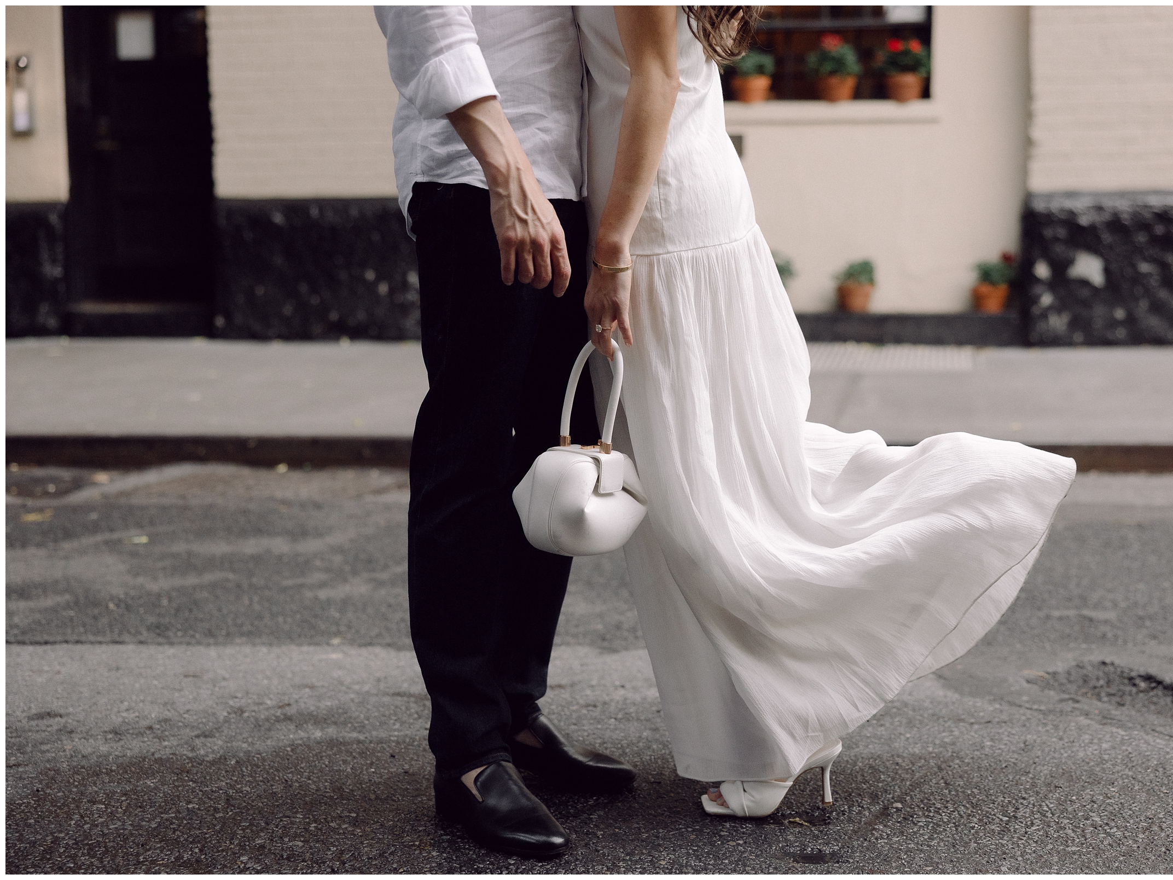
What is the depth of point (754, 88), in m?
9.633
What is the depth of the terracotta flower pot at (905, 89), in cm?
950.0
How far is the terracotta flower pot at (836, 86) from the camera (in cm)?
956.2
